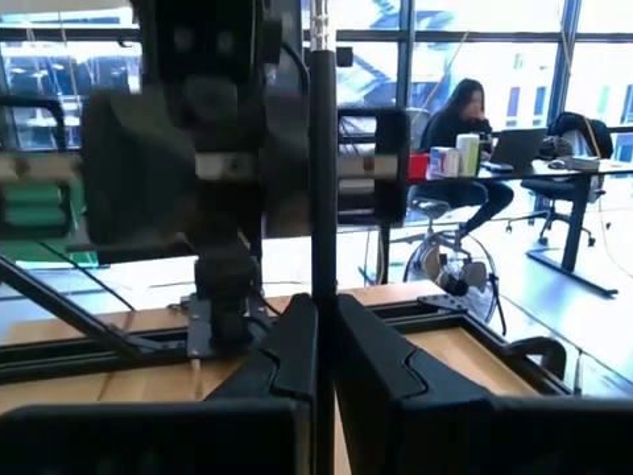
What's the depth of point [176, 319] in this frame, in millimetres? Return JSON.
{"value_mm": 685}

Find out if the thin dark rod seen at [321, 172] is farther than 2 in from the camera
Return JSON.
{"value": true}

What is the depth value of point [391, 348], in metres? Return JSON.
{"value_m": 0.076}

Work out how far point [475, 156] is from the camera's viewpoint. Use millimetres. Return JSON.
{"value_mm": 2381}

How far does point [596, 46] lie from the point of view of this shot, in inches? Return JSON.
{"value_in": 149.5}

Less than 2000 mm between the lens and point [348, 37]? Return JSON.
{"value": false}

